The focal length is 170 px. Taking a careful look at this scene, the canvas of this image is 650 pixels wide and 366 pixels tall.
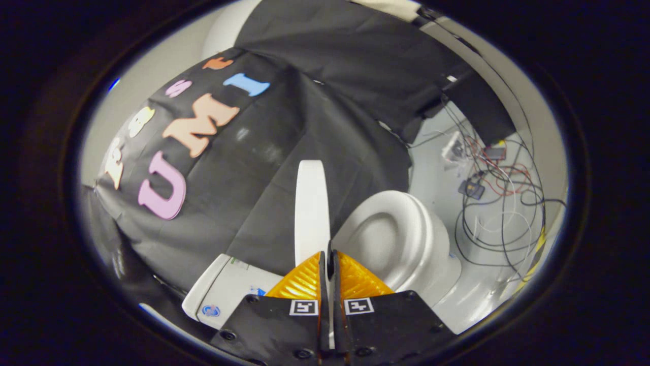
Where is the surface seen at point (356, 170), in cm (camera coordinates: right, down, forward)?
(14.2, -11.2, 83.4)

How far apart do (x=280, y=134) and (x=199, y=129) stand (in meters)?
0.419

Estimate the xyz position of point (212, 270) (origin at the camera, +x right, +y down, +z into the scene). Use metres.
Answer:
(-0.304, 0.240, 0.303)

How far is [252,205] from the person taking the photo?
63.5cm

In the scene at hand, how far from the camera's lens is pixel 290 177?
0.712m

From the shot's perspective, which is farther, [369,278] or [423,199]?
[423,199]

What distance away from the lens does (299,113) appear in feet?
2.544

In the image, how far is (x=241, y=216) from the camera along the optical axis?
60.9cm

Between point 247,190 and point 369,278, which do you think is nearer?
point 369,278

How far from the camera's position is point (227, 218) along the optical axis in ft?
1.928

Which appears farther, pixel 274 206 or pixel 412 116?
pixel 412 116

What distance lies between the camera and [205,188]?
0.567 m

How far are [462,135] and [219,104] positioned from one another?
121.6 centimetres

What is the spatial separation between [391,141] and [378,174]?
294mm

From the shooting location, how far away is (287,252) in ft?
2.104

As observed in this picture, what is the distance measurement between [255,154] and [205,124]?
1.085ft

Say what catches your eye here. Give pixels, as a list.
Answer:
- raised toilet lid (311, 203)

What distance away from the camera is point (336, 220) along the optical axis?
0.745 m
